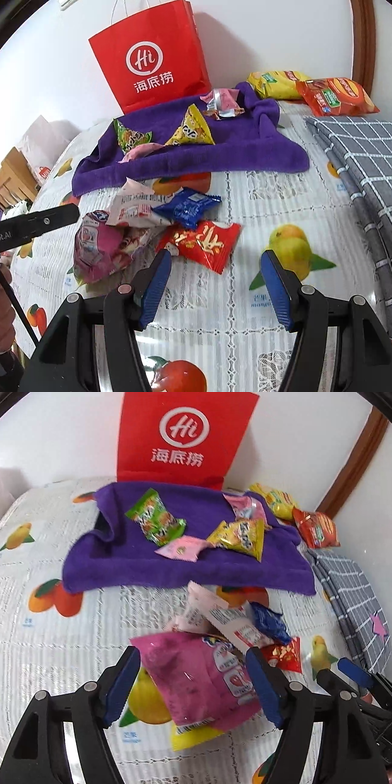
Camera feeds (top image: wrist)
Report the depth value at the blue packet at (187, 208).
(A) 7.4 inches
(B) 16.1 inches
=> (A) 7.4 inches
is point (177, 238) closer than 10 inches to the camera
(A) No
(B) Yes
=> (B) Yes
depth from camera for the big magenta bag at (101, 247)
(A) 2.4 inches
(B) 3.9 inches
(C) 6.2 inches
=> (C) 6.2 inches
